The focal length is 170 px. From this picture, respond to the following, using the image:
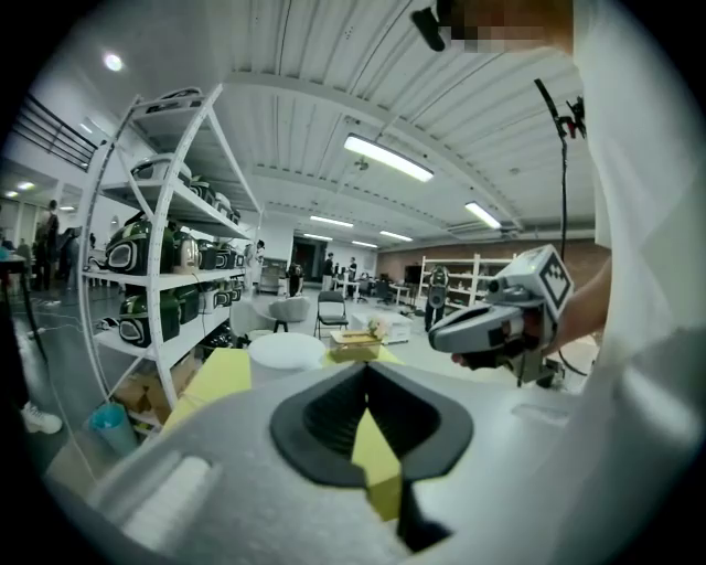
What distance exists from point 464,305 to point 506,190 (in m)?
3.055

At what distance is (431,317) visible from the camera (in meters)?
3.349

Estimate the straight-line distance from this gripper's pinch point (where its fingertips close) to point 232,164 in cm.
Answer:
156.5

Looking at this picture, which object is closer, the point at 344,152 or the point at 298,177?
the point at 344,152

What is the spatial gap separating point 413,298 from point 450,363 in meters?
3.312

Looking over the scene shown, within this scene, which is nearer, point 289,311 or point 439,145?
point 439,145

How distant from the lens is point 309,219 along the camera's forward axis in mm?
4697

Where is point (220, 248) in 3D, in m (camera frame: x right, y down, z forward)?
(-1.406, -0.301, 1.350)

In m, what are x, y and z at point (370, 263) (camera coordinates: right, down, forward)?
(0.309, -0.551, 5.720)

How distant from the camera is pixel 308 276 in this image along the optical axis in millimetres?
5197

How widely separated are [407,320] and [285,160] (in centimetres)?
353.5

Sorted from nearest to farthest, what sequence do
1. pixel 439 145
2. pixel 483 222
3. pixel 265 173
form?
pixel 439 145 → pixel 265 173 → pixel 483 222

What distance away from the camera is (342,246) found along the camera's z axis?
209.35 inches

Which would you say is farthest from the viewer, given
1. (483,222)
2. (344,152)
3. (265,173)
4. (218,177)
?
(483,222)

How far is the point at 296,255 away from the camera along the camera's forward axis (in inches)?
198.66

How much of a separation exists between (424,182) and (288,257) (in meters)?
4.426

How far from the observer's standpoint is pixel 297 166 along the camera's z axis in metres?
2.539

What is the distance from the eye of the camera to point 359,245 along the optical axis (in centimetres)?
553.4

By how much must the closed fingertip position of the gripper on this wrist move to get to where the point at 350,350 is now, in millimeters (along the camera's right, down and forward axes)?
(-54, 250, 559)

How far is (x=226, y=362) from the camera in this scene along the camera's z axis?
0.504 meters

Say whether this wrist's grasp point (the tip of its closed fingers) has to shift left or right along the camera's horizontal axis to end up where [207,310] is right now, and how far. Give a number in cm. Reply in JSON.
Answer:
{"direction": "left", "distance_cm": 133.6}

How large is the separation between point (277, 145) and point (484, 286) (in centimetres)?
532.8

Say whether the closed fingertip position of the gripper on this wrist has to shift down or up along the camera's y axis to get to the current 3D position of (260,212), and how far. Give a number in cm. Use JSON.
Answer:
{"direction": "up", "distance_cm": 104.2}

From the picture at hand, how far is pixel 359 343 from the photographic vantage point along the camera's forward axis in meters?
0.681

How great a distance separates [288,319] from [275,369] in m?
3.172

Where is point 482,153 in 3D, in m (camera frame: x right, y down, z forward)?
(1.574, -1.627, 1.556)

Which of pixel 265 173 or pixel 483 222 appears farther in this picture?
pixel 483 222
